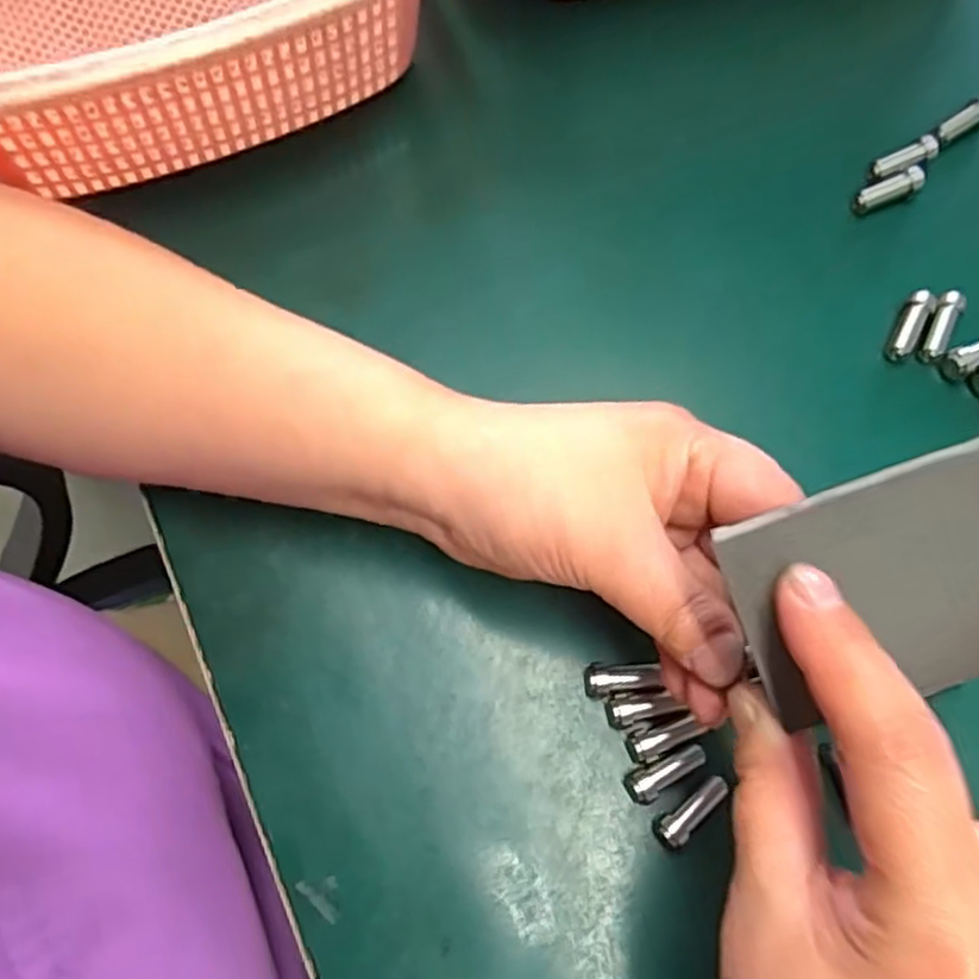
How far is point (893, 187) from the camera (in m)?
0.321
